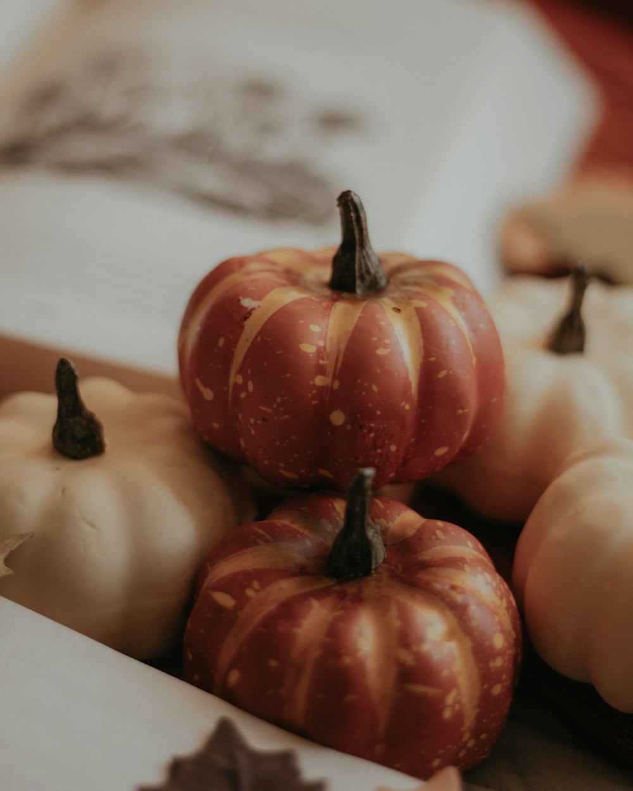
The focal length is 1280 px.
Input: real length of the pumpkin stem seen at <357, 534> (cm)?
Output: I'd guess 2.5 cm.
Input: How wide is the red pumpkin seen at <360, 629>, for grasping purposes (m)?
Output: The red pumpkin seen at <360, 629>: about 0.073 m.
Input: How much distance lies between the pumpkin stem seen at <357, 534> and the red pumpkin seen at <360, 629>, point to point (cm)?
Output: My estimate is 2.1 cm.
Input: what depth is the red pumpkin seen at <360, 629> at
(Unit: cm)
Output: That's 27.7 cm.
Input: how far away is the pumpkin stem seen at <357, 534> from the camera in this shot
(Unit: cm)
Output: Depth: 28.2 cm.
